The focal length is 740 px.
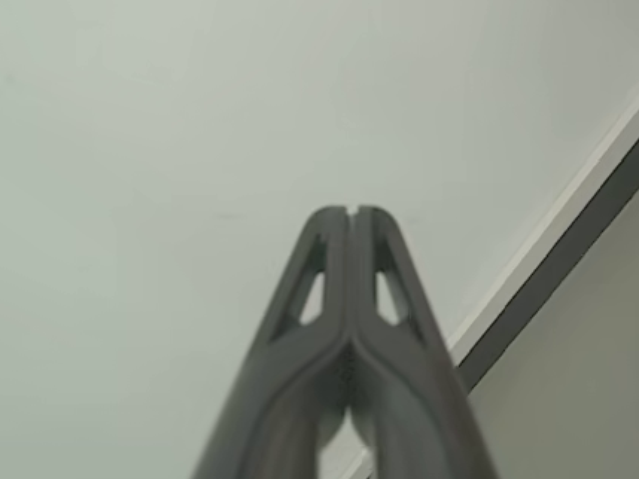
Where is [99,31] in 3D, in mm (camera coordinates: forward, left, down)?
(627, 192, -180)

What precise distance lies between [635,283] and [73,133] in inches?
22.33

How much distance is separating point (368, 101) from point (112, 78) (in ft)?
0.766

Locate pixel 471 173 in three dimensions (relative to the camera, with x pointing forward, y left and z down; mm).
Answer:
(730, -154, -68)

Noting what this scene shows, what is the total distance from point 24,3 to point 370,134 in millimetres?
324

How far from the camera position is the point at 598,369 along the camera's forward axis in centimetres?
73.1

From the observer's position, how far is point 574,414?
0.744 meters

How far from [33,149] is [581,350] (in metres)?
0.584

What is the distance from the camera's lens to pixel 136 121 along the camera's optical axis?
677 mm

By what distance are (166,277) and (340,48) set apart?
0.310 metres

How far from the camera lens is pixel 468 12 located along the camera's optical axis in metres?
0.633

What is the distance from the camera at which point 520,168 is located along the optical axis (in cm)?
72.9

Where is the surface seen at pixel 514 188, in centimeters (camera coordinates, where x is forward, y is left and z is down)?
(74.4, -20.2, -5.4)

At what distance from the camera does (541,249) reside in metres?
0.778

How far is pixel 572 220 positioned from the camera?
759 millimetres

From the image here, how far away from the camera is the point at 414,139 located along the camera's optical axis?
70.4 centimetres

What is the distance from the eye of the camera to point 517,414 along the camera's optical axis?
2.703 feet

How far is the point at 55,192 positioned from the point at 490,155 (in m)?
0.429
